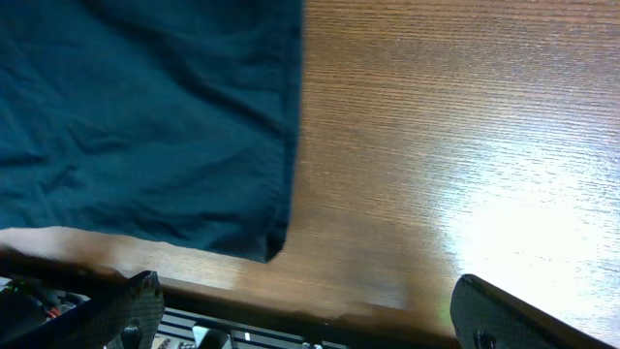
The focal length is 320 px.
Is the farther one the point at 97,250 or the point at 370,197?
the point at 97,250

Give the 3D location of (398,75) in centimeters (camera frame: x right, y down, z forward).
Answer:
(6.1, -6.5, 20.8)

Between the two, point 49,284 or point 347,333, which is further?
point 49,284

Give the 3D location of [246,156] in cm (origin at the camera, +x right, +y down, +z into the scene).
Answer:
(-5.0, -1.4, 26.0)

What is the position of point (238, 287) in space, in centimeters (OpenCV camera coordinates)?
(-7.4, 12.3, 33.9)

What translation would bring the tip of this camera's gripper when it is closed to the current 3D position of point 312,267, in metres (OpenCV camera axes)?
(0.005, 0.055, 0.207)

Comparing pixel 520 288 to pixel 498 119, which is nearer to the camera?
pixel 498 119

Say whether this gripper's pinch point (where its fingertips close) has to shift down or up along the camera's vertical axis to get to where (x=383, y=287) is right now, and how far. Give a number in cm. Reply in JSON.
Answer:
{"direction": "down", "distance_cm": 7.2}

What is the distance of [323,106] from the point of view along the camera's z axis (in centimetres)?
22.9

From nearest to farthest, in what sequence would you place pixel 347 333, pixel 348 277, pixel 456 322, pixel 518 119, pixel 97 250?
1. pixel 456 322
2. pixel 518 119
3. pixel 348 277
4. pixel 347 333
5. pixel 97 250

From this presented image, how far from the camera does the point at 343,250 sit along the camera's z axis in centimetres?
28.4

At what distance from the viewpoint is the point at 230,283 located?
34.0cm

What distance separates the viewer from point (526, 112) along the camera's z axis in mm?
201

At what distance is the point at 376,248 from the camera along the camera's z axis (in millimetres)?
275

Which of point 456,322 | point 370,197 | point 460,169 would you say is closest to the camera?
point 456,322

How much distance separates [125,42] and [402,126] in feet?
0.72

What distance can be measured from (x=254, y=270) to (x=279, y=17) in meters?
0.24

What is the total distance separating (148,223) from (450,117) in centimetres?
29.4

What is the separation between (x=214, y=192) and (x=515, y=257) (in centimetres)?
25.9

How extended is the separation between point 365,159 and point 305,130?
0.05 m

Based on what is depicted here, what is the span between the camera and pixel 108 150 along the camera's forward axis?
28.9 centimetres

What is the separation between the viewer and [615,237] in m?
0.23

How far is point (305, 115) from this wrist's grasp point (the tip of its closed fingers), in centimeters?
16.1

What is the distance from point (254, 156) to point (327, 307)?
0.581 ft

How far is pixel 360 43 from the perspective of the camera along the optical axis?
0.20 m

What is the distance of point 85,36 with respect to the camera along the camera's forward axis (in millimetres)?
245

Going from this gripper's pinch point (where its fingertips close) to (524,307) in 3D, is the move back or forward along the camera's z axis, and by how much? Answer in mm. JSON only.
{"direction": "back", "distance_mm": 25}
